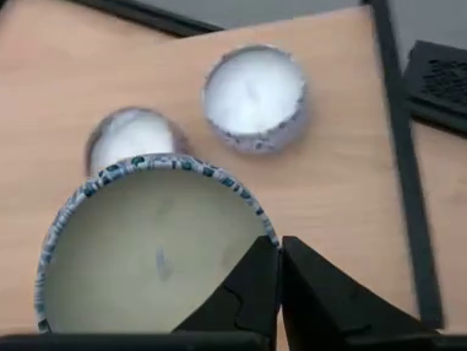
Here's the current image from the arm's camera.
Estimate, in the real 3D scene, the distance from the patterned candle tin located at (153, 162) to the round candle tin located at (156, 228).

Close to 21 mm.

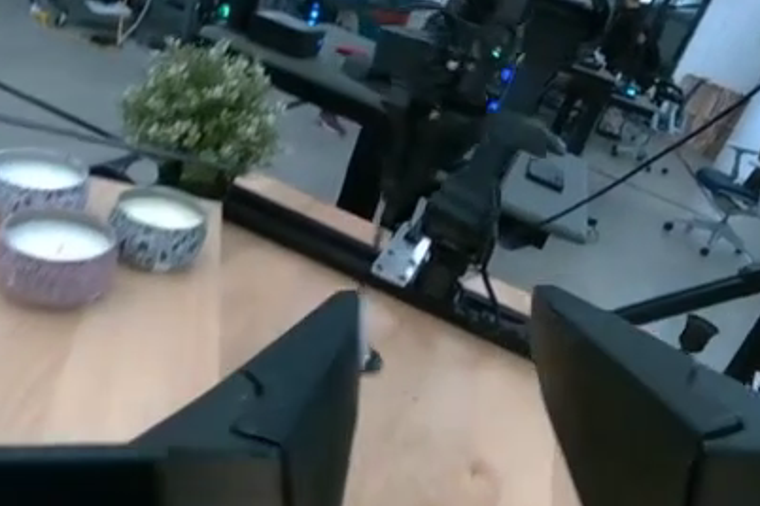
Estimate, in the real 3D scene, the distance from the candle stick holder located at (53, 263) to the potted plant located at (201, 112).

Close to 356 mm.

